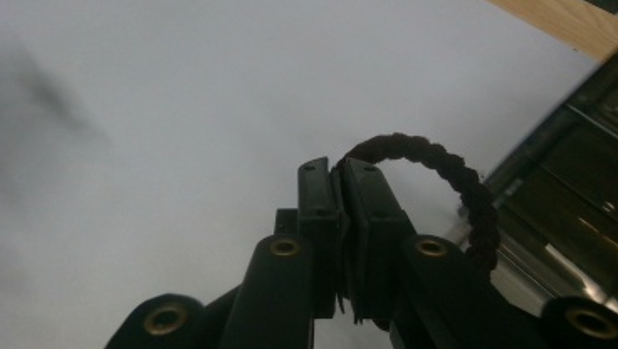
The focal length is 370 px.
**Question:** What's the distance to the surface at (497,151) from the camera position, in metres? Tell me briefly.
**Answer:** The depth of the surface at (497,151) is 0.243 m.

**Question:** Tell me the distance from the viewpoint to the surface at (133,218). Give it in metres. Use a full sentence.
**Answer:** From the lens, the surface at (133,218) is about 0.219 m away.

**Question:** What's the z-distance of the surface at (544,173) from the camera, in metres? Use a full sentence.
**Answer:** The distance from the camera to the surface at (544,173) is 0.157 m.

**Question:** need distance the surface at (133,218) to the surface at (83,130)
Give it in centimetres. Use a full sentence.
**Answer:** The segment joining the surface at (133,218) and the surface at (83,130) has a length of 8.3 cm.

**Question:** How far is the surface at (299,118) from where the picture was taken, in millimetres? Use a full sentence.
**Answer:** Measured from the camera, the surface at (299,118) is 256 mm away.

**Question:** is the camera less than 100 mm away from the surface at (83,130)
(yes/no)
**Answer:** No

